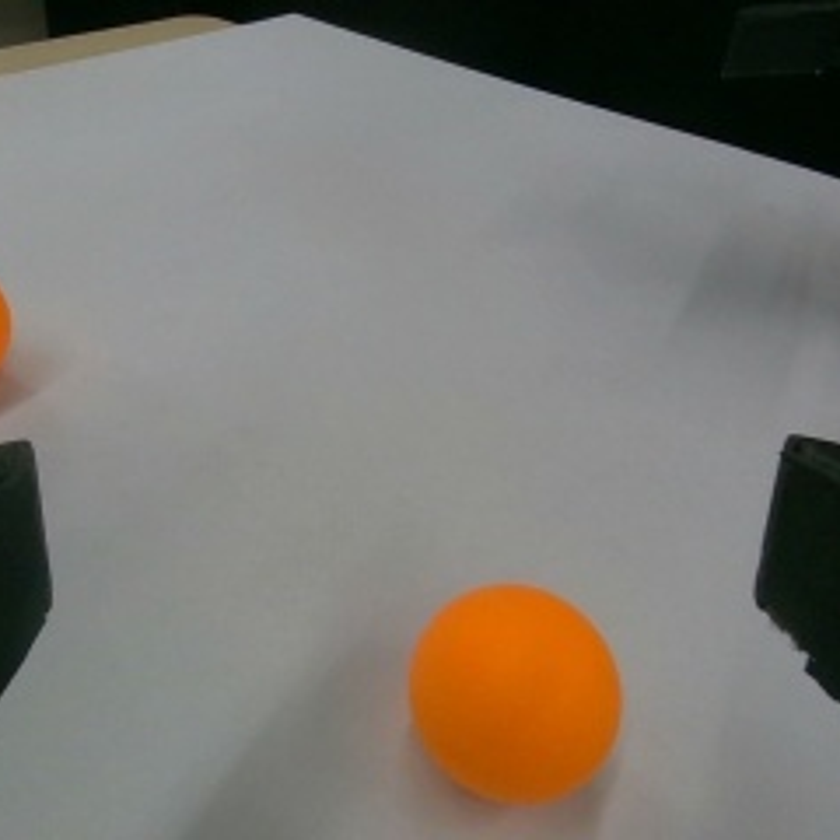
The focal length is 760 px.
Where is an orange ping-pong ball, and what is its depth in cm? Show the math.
Pixel: (512, 677)
Opposite edges: (411, 694), (621, 694)
Span in the image = 621 − 411 = 210 px
True span ≈ 3.9 cm
Depth = focal length × true span ÷ span in the image = 760 × 3.9 ÷ 210 = 14.1 cm
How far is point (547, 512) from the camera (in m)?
0.216
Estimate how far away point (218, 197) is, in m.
0.343
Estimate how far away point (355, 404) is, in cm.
24.4
